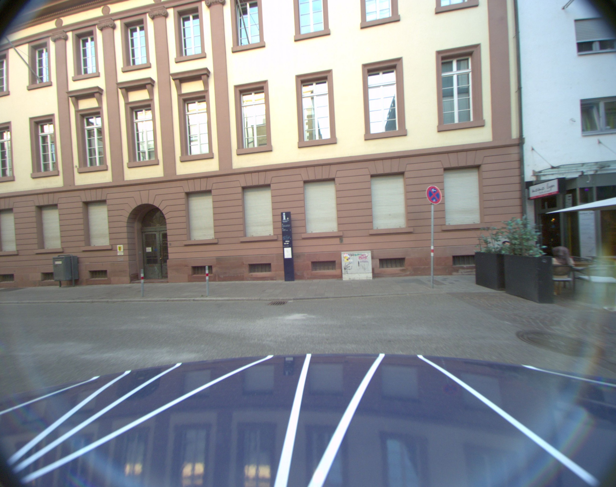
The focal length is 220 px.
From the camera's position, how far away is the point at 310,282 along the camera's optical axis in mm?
8858

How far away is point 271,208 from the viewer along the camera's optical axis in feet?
30.2

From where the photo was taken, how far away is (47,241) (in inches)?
433

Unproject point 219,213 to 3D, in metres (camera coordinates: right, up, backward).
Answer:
(-3.89, 1.42, -9.38)

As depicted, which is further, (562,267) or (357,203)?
(357,203)

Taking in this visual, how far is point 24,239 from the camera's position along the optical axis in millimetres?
10897

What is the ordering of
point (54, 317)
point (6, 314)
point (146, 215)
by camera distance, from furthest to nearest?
point (146, 215), point (6, 314), point (54, 317)

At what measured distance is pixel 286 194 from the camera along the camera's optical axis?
8.98 m

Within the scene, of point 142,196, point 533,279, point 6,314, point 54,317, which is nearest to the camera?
point 533,279

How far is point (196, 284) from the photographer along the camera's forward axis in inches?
376

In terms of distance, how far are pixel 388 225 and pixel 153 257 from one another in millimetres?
12164

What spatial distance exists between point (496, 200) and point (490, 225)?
936 mm

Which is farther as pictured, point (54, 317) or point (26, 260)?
point (26, 260)

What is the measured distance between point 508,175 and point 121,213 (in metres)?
16.1

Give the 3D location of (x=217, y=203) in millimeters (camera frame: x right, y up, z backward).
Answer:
(-3979, 1821, -9413)

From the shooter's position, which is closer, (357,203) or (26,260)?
(357,203)

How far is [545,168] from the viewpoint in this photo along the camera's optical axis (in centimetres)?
768

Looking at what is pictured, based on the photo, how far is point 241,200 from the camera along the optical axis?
9294 millimetres

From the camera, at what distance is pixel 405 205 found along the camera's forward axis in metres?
8.48

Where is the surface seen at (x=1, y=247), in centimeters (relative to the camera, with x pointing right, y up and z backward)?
(-1615, -10, -1134)

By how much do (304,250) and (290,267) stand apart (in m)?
0.88

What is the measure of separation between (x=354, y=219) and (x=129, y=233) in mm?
10521

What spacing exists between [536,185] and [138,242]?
1705cm
